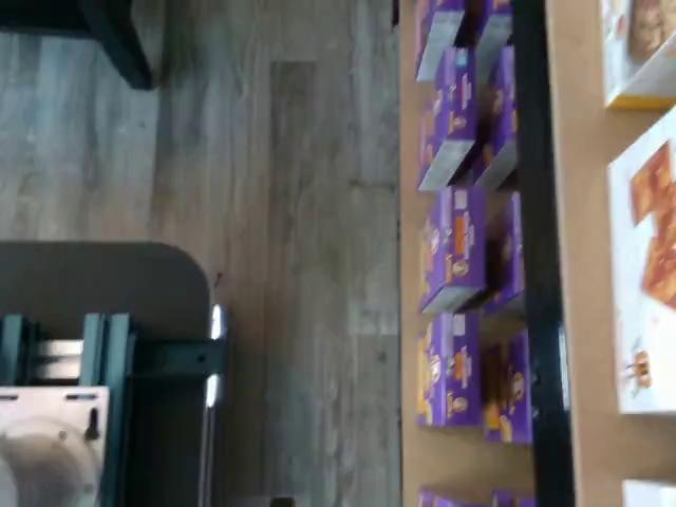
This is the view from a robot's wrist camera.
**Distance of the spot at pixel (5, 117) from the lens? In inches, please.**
44.3 in

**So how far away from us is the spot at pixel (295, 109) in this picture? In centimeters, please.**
115.7 cm

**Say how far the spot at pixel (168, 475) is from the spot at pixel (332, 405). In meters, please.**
0.387 m

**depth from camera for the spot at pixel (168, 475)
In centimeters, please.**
67.8 cm

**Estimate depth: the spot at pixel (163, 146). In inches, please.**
44.3 in

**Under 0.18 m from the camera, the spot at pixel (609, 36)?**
Nope

